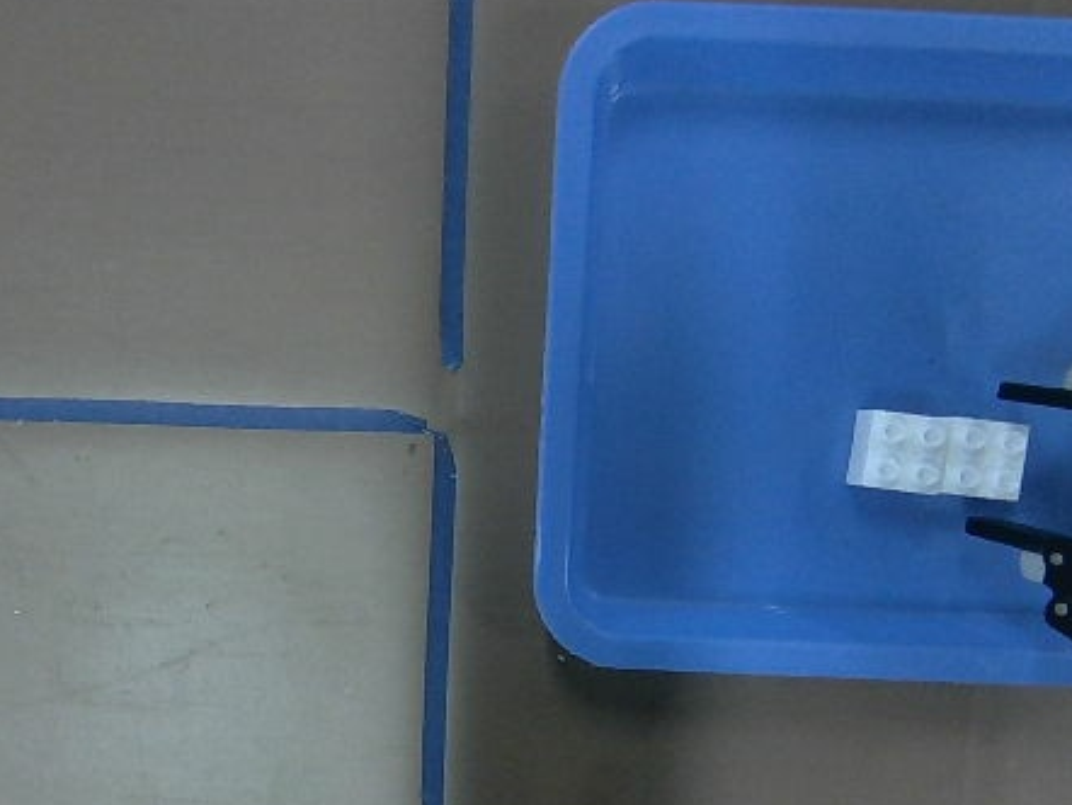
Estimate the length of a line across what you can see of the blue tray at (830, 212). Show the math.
True span ≈ 26.4 cm
Edges: (844, 676), (877, 12)
Apparent span = sqrt((877 - 844)^2 + (676 - 12)^2) = 665 px
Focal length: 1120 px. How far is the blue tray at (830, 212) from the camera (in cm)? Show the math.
Distance = focal length * true span / apparent span = 1120 * 26.4 / 665 = 44.5 cm
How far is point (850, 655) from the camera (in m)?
0.464
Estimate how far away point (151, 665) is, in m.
0.497
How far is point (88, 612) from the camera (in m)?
0.495
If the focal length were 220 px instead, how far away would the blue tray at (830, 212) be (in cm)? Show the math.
Distance = focal length * true span / apparent span = 220 * 26.4 / 665 = 8.7 cm
